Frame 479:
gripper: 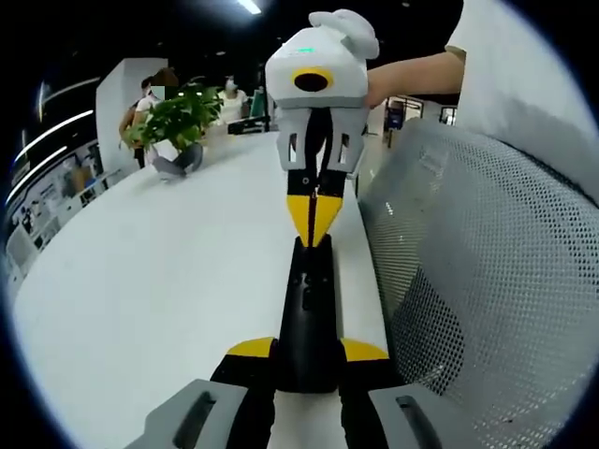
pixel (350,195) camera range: 31.8 centimeters
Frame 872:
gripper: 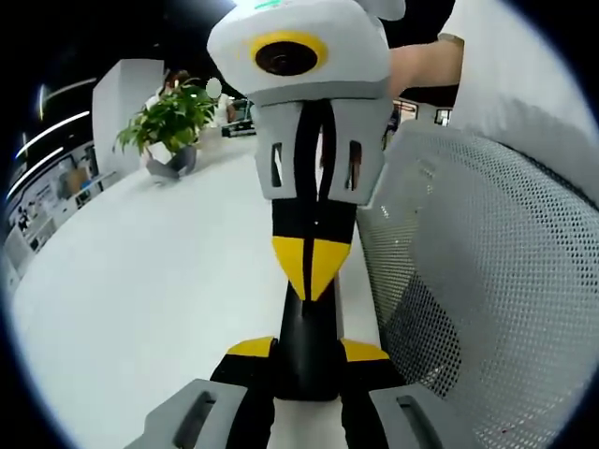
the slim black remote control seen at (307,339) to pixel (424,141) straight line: 24.1 centimeters
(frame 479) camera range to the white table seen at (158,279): 16.7 centimeters
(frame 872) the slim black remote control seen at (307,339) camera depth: 10.7 centimeters
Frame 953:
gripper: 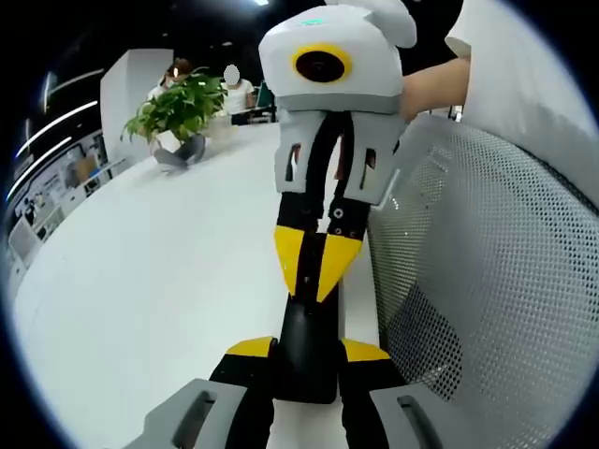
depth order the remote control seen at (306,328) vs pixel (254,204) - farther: Pixel (254,204)
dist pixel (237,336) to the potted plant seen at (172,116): 62.6 centimeters
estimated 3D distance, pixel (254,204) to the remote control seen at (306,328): 20.7 centimeters
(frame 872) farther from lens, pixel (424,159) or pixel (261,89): Pixel (424,159)
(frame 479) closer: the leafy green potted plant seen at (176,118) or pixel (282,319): Pixel (282,319)
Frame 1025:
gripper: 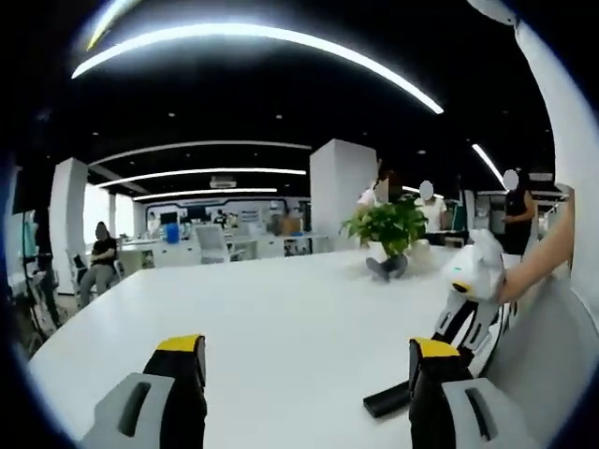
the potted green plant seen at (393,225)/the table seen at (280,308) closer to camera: The table
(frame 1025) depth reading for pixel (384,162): 360.4 centimeters
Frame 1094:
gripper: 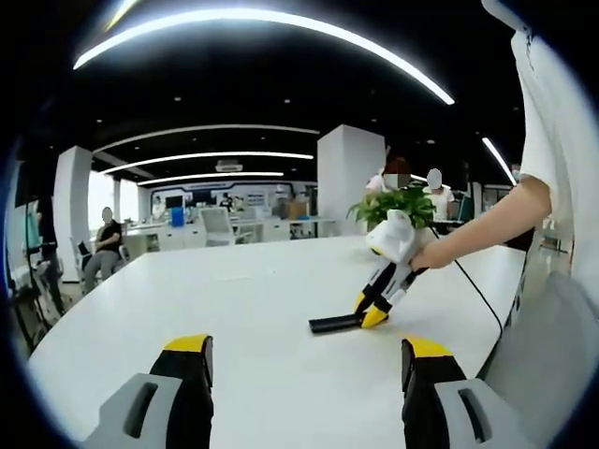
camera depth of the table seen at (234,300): 43.3 centimeters
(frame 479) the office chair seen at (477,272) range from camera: 10.1 centimeters
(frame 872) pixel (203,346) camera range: 11.6 centimeters
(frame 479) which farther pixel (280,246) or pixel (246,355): Pixel (280,246)
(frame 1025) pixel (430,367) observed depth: 6.5 centimeters
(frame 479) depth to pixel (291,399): 9.3 centimeters
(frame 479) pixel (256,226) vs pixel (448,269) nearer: Pixel (448,269)
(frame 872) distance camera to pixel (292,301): 13.9 centimeters
